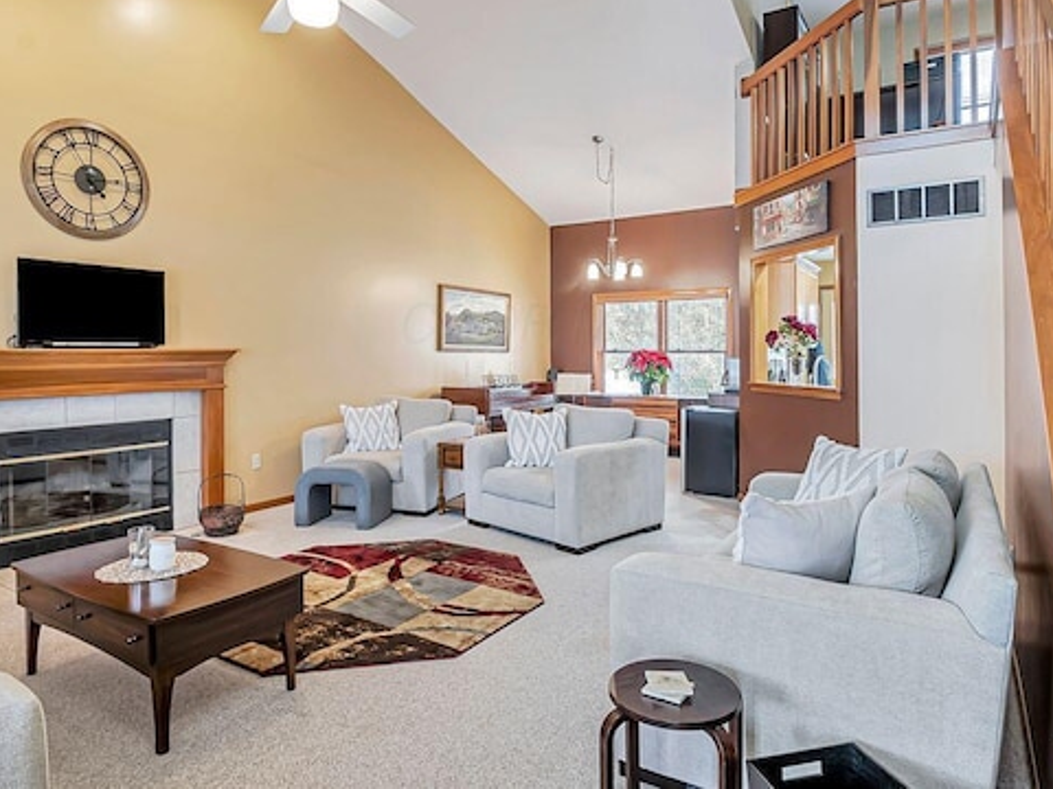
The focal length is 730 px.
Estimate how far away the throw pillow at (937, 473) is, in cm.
259.3
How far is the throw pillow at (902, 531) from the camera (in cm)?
197.9
